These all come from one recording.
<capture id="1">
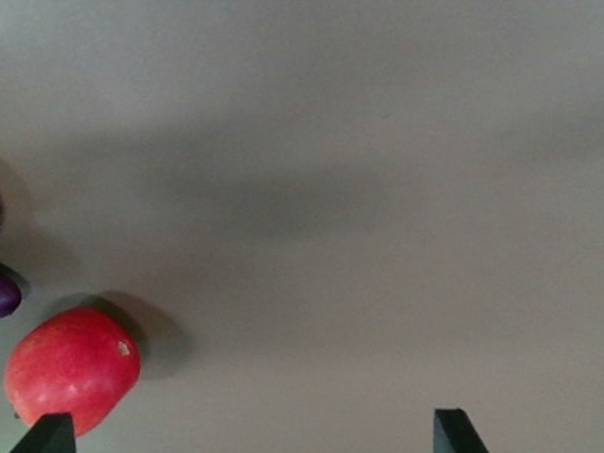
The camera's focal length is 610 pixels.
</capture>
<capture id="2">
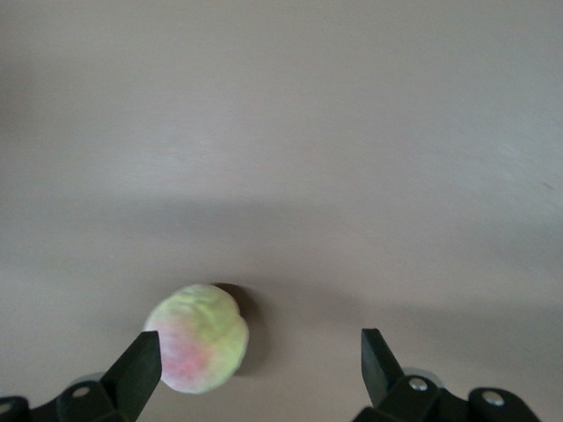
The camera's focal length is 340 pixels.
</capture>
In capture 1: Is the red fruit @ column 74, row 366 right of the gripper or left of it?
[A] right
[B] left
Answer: B
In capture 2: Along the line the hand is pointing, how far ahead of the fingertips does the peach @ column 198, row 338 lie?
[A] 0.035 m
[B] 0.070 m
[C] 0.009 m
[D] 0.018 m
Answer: B
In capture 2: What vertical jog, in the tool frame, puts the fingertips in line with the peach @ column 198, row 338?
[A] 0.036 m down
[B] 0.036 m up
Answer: A
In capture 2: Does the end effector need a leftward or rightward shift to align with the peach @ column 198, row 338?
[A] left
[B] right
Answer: A
